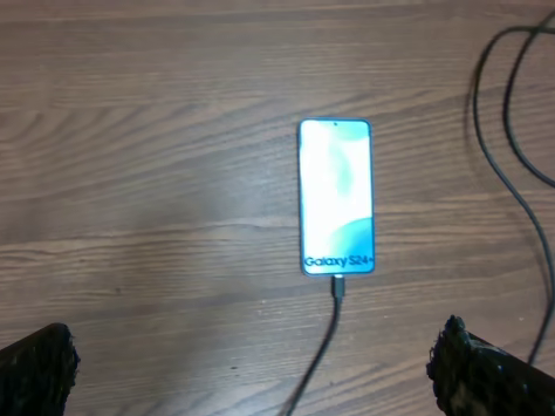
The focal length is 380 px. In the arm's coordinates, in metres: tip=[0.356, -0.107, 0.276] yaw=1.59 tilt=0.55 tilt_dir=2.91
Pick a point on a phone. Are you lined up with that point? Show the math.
Phone: at (336, 197)
Going straight down, the gripper lands at: (216, 267)
Gap right in the picture ≈ 0.120 m
Gap up in the picture ≈ 0.072 m
Picture right, in the arm's axes = (cos(yaw), sin(yaw)) = (cos(1.59), sin(1.59)) = (-0.019, 1.000)
Picture up, in the arm's axes = (-sin(yaw), cos(yaw)) = (-1.000, -0.019)
Move = gap right · picture right + gap up · picture up = 0.120 · (-0.019, 1.000) + 0.072 · (-1.000, -0.019) = (-0.074, 0.119) m
Target = tip + move = (0.356, -0.107) + (-0.074, 0.119) = (0.282, 0.012) m
Length of the move = √((-0.074)² + 0.119²) = 0.140 m
Lined up (within 0.02 m)? 0.140 ≥ 0.02, so no
